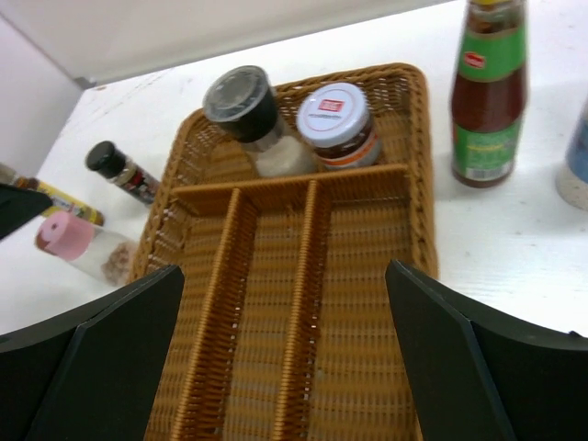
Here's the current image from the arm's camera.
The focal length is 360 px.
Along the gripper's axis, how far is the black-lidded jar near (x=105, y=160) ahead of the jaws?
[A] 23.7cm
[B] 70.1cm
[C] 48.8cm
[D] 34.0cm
A

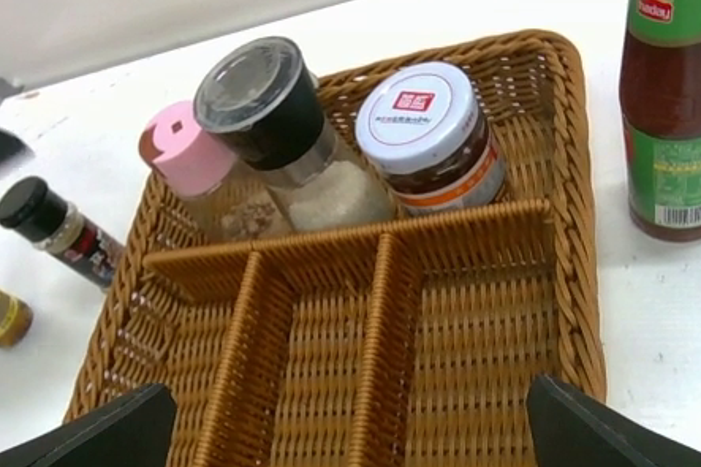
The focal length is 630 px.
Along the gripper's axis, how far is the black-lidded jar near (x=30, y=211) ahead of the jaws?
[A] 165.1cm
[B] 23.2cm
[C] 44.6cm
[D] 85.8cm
B

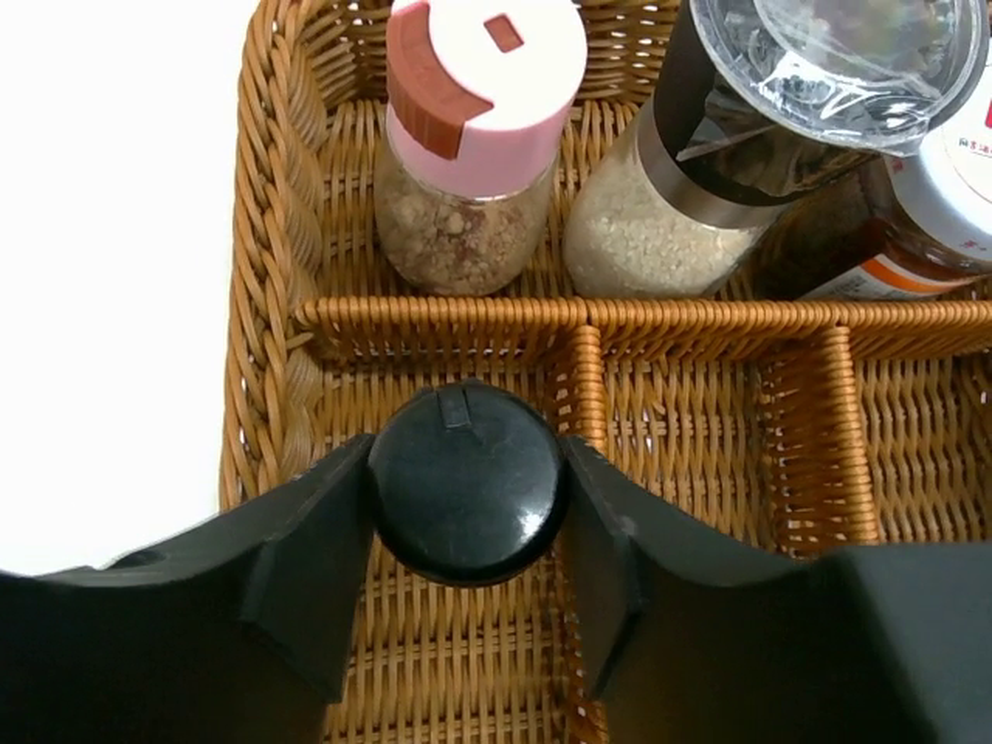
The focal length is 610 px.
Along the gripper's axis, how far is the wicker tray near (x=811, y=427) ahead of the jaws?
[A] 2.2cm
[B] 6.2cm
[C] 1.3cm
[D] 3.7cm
D

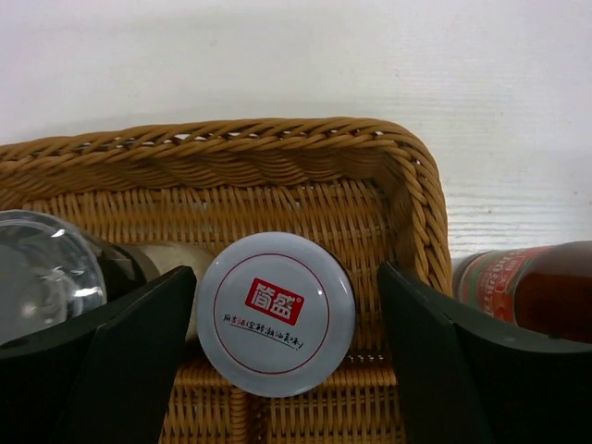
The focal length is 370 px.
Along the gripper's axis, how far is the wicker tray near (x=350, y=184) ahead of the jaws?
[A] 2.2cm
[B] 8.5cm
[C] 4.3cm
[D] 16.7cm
B

